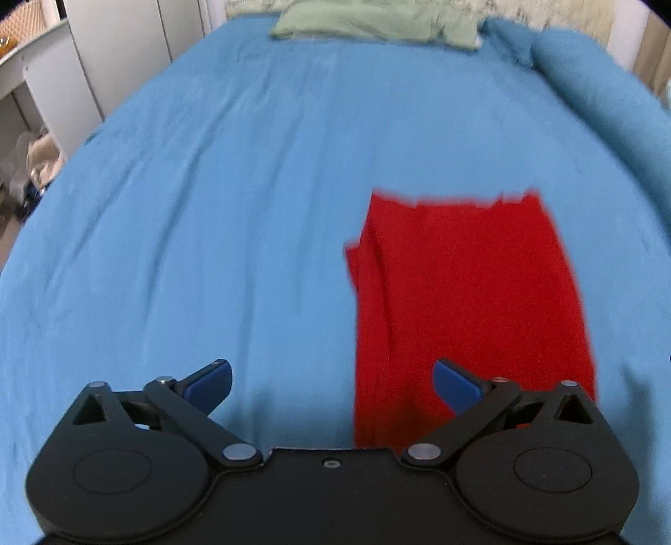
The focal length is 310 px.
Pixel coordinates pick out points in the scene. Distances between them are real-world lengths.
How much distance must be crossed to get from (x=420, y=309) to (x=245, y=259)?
0.542ft

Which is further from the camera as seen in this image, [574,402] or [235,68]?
[235,68]

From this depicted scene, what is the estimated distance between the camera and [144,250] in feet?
0.94

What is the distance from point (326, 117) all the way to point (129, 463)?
47.3 cm

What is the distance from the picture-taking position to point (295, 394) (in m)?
0.23

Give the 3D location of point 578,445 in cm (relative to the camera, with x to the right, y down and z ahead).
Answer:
(5.8, 3.8, 4.9)

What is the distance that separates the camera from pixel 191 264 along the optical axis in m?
0.28

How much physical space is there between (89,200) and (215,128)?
8.69 inches

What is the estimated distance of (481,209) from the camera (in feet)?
1.03

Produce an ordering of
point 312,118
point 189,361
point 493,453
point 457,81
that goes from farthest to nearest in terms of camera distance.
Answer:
point 457,81, point 312,118, point 189,361, point 493,453

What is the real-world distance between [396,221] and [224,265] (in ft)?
0.57

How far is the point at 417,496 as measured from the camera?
47 millimetres

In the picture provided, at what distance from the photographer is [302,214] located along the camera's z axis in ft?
1.03

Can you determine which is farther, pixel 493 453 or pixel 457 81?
pixel 457 81

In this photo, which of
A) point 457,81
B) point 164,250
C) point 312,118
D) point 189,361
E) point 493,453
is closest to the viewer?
point 493,453

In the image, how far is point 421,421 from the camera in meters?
0.20

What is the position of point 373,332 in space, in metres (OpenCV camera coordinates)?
(0.030, 0.036, 0.244)

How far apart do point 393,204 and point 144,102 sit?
1.836 feet

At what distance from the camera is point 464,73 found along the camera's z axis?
0.57m

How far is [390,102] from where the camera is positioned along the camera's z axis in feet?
1.47

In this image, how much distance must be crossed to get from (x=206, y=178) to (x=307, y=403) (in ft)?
0.94

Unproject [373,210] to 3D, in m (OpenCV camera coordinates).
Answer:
(0.039, -0.080, 0.311)

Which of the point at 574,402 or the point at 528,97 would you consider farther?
the point at 528,97
